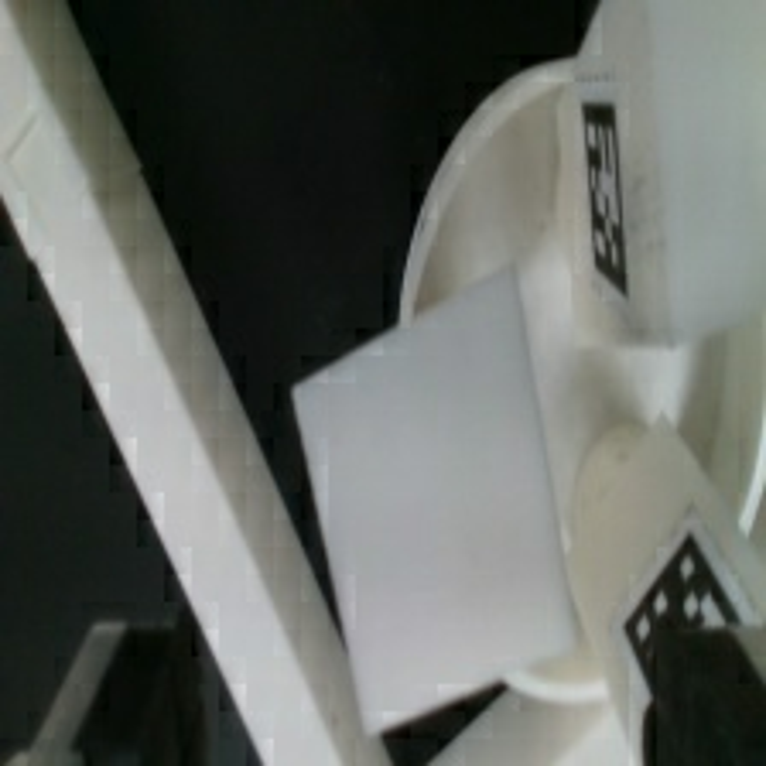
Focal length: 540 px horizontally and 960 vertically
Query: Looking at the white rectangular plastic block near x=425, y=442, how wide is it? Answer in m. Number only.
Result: 0.035
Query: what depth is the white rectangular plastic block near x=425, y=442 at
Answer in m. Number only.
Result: 0.082
